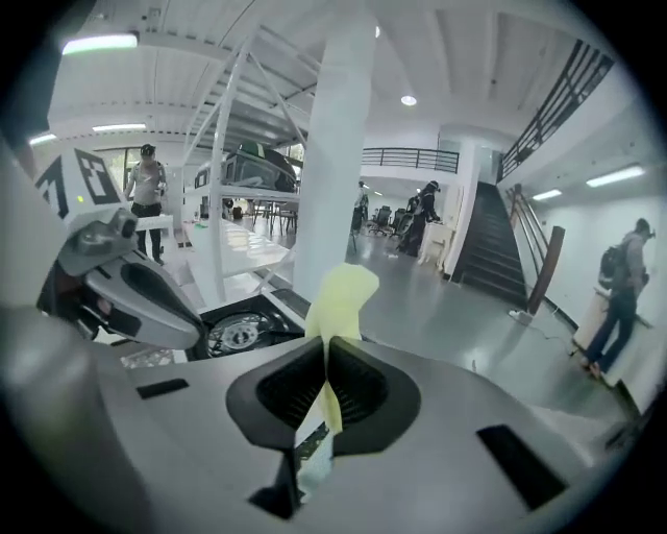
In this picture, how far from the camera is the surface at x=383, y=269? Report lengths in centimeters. 233.6cm.
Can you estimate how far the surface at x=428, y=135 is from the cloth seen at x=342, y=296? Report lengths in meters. 6.880m.
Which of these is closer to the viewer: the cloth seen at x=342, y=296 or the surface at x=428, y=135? The cloth seen at x=342, y=296.
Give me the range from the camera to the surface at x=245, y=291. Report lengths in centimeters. 140.0cm.
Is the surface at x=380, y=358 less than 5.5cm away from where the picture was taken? No.
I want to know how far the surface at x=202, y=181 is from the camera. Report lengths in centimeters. 99.9cm.
